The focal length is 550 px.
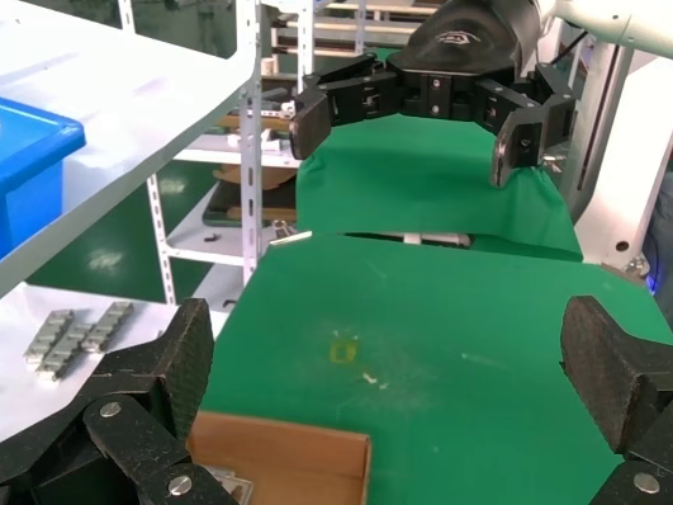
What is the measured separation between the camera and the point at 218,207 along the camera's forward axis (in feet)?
6.827

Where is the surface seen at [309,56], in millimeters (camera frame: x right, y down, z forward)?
(-64, -480, 1378)

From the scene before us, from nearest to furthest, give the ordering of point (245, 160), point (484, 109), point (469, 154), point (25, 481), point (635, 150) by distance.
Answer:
1. point (25, 481)
2. point (484, 109)
3. point (245, 160)
4. point (469, 154)
5. point (635, 150)

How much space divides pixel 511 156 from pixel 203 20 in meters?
5.333

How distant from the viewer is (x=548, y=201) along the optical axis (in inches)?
53.21

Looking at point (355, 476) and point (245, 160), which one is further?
point (245, 160)

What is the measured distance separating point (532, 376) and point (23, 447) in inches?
25.74

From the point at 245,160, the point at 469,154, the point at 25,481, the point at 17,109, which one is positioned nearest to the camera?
the point at 25,481

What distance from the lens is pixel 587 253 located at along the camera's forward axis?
2043mm

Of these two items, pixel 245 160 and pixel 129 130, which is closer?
pixel 129 130

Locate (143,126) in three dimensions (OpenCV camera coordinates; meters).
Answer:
(-0.184, -0.120, 0.537)

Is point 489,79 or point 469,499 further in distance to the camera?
point 469,499

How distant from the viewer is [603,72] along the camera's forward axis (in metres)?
1.734

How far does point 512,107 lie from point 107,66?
0.545 metres

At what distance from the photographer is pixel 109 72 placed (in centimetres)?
65.1

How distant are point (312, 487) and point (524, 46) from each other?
1.356 feet

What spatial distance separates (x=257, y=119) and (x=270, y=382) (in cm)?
36.7

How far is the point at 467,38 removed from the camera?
32.8 cm

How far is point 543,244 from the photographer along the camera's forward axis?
4.456 feet

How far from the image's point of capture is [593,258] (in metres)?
2.040

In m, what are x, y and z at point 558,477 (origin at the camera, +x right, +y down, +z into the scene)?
(0.224, 0.227, 0.540)

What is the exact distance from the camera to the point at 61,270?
2193 millimetres

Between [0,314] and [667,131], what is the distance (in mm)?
1854
